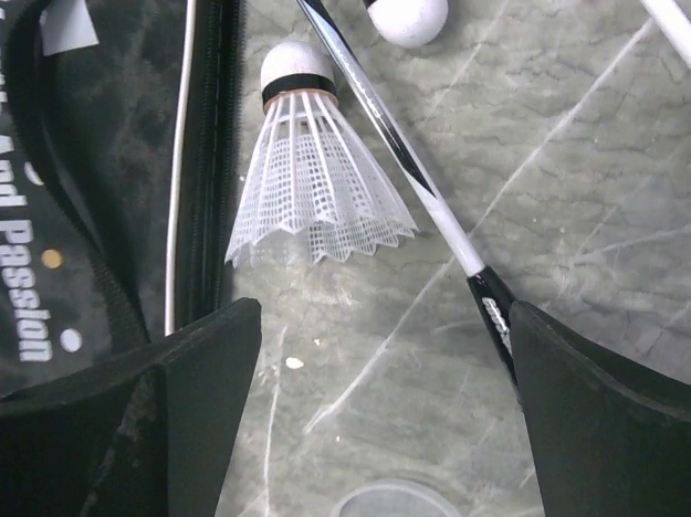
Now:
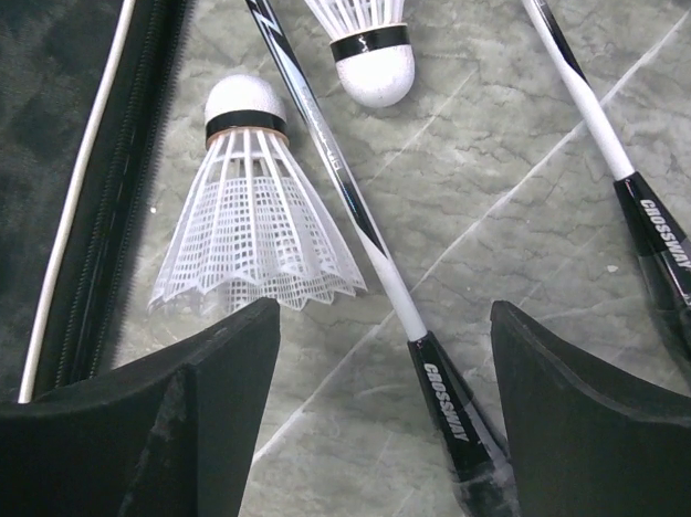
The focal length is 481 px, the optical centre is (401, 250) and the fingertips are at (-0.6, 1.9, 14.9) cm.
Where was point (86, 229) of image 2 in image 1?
[190, 200]
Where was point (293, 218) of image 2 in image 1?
[328, 169]
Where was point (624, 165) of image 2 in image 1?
out of view
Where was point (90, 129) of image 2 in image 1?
[180, 115]
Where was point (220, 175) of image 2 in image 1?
[269, 139]
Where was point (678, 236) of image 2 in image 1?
out of view
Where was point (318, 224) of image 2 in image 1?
[355, 172]
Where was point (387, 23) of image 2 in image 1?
out of view
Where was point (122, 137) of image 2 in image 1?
[204, 119]
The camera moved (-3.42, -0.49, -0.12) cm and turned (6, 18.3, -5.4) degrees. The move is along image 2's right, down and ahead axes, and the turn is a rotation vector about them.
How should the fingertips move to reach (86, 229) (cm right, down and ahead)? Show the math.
Match in image 1: (190, 200)
Lens distortion: small
With the camera's turn undone = (190, 200) rotated by (-6, -18.3, 5.4) degrees = (-23, 213)
Parallax in x = -23 - 86 = -109 px
Pixels from centre = -23 - 401 = -424 px
Depth = (focal length * move right - pixels from centre * move ahead) / parallax = (481 * (-3.42) - (-424) * (-0.12)) / (-109) = (-1645.02 - 50.88) / (-109) = -1695.9 / (-109) = 15.6 cm
Right of the camera = (x - centre x) * depth / focal length = (86 - 401) * 15.6 / 481 = -10.2 cm
Down from the camera = (y - centre y) * depth / focal length = (229 - 250) * 15.6 / 481 = -0.7 cm
From the fingertips = (right, down, depth) - fingertips = (-10.2, -0.7, 15.6) - (-0.6, 1.9, 14.9) = (-9.6, -2.6, 0.7) cm
Is that point where the fingertips would close? no
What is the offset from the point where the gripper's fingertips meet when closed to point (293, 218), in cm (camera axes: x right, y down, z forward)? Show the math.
Match in image 1: (328, 169)
Lens distortion: small
With the camera's turn undone = (328, 169) rotated by (-6, -18.3, 5.4) degrees = (166, 200)
Parallax in x = 166 - 293 = -127 px
Pixels from centre = 166 - 401 = -235 px
Depth = (focal length * move right - pixels from centre * move ahead) / parallax = (481 * (-3.42) - (-235) * (-0.12)) / (-127) = (-1645.02 - 28.2) / (-127) = -1673.22 / (-127) = 13.2 cm
Right of the camera = (x - centre x) * depth / focal length = (293 - 401) * 13.2 / 481 = -3.0 cm
Down from the camera = (y - centre y) * depth / focal length = (218 - 250) * 13.2 / 481 = -0.9 cm
From the fingertips = (right, down, depth) - fingertips = (-3.0, -0.9, 13.2) - (-0.6, 1.9, 14.9) = (-2.4, -2.8, -1.7) cm
Is that point where the fingertips would close? no
